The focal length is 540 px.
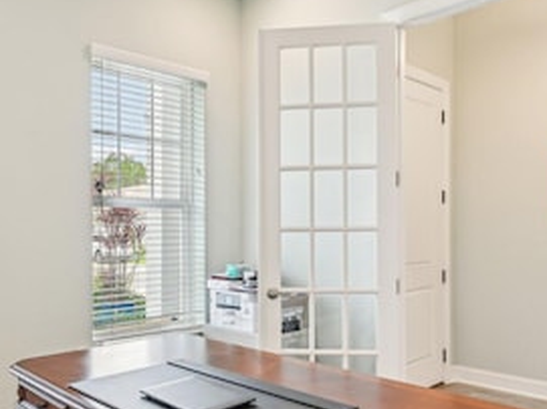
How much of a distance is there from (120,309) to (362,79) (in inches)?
77.8

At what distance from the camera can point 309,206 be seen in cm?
318

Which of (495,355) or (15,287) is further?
(495,355)

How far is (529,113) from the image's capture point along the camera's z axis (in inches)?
173

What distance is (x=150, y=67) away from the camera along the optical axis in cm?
341

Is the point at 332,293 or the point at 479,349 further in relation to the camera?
the point at 479,349

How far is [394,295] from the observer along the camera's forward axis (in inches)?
121

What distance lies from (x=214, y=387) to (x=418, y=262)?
298 centimetres

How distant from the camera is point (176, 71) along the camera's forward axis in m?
3.57

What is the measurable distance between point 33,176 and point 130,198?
660 mm

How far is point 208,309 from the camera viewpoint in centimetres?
373

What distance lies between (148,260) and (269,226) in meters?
0.87

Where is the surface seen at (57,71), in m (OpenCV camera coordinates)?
(-1.21, -0.73, 2.93)

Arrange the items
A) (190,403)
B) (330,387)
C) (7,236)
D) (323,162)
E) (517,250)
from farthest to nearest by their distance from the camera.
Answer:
1. (517,250)
2. (323,162)
3. (7,236)
4. (330,387)
5. (190,403)

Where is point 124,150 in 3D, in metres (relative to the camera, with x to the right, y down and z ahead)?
(-0.94, -0.33, 3.30)

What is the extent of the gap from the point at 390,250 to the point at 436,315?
1.67 m

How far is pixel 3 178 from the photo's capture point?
2.68 m

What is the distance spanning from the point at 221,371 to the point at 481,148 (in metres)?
3.51

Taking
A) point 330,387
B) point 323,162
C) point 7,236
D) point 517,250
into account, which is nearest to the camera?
point 330,387

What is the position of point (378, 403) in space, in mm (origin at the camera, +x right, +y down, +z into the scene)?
(281, 559, 1515)

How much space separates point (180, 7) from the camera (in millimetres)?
3653

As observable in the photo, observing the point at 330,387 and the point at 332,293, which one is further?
the point at 332,293

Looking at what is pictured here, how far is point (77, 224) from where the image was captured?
2.98 metres
